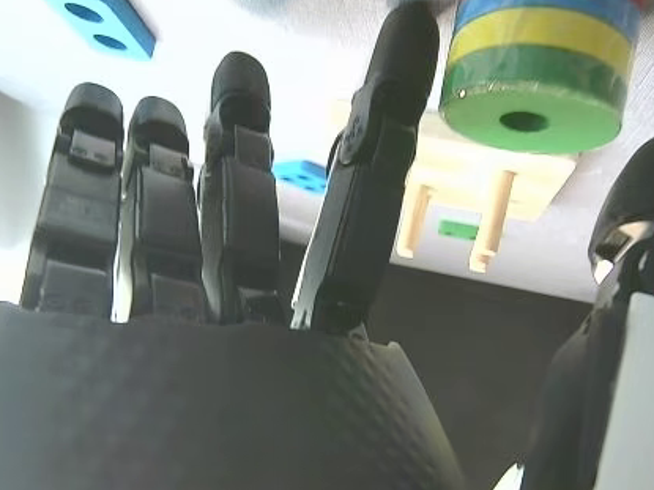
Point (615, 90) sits five inches from the camera.
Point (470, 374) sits thirty-three inches from the camera.
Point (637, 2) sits five inches from the camera.
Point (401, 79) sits five inches from the camera.
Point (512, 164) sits nine inches from the camera.
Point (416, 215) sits twelve inches from the camera.
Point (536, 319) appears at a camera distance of thirty-four inches.
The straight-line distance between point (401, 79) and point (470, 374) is thirty-one inches.
